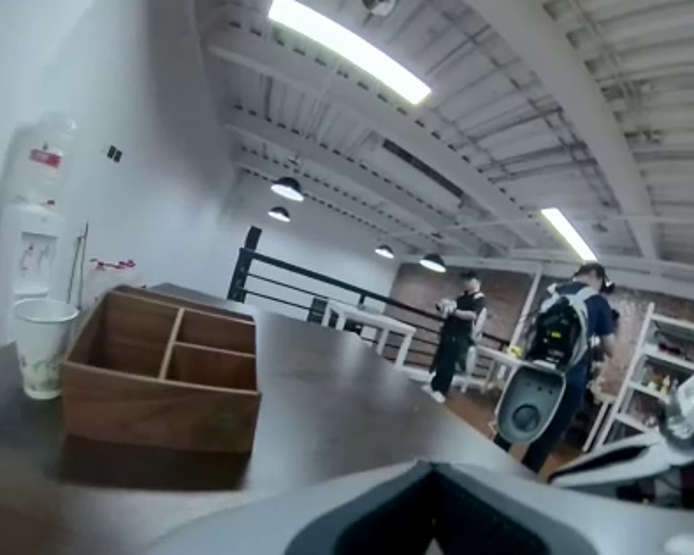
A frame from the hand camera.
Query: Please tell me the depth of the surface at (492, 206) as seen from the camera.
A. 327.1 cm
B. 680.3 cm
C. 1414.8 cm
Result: A
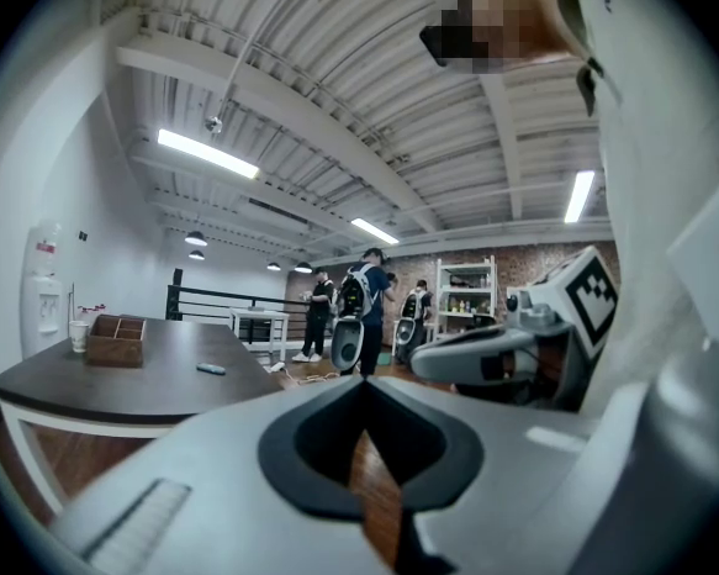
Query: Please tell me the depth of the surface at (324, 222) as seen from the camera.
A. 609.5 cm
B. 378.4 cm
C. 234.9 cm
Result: B
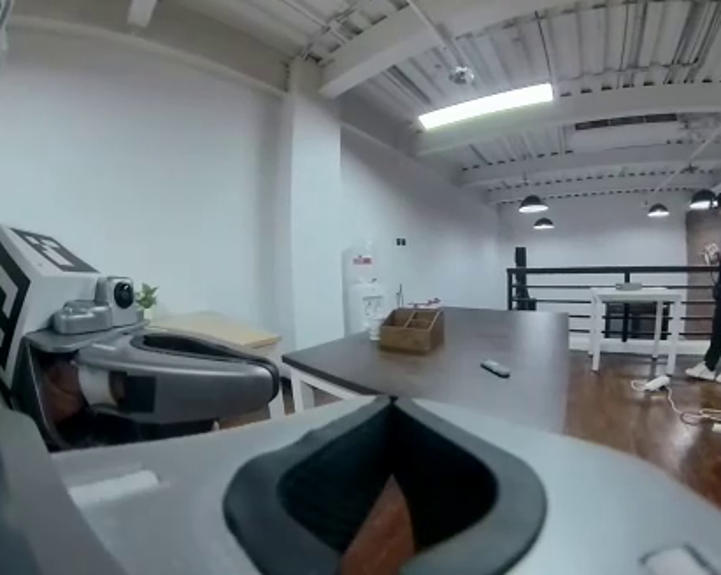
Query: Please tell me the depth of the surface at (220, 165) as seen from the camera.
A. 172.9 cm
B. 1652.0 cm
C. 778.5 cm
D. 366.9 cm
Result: A
